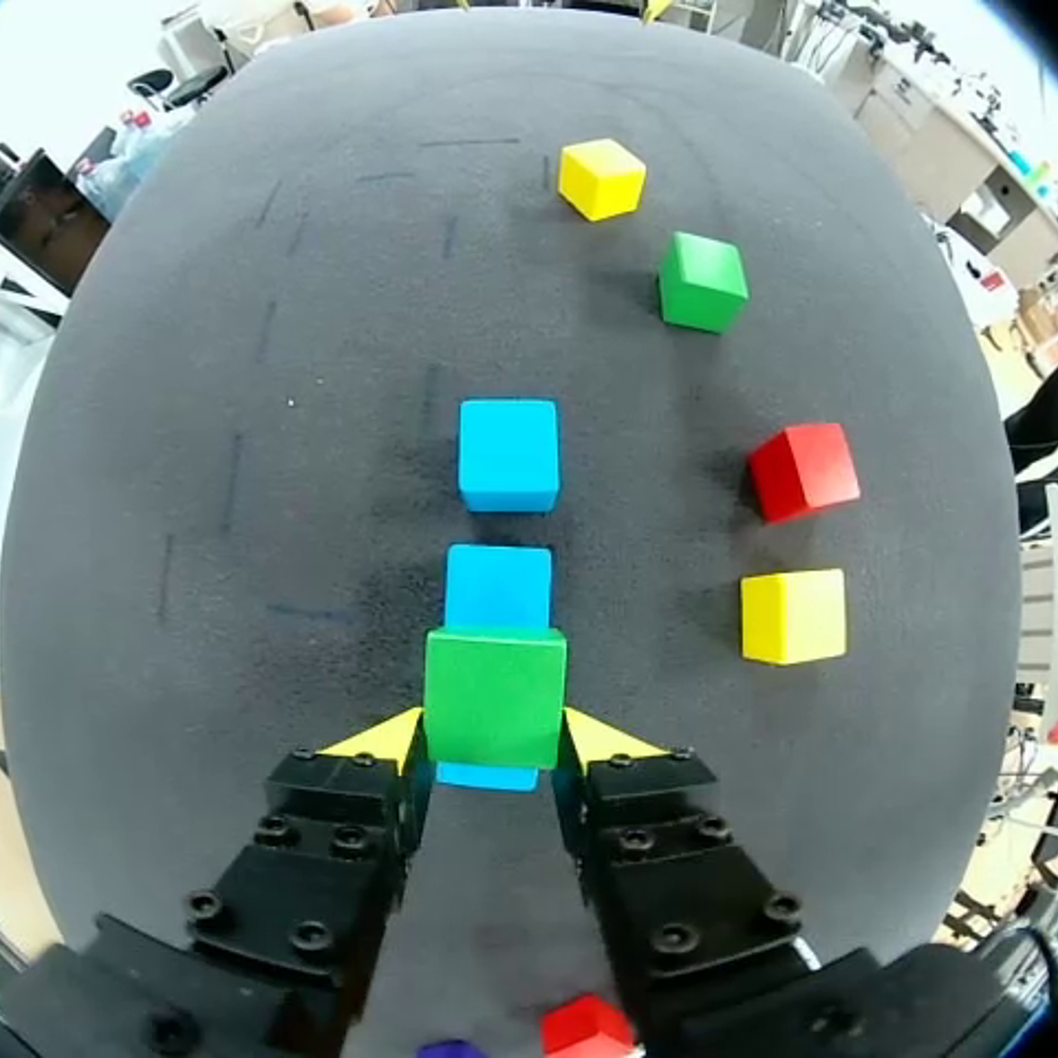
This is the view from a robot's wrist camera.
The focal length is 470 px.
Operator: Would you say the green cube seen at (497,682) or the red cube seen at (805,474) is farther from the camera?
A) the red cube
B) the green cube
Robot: A) the red cube
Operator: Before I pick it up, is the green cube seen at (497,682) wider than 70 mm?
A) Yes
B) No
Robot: B) No
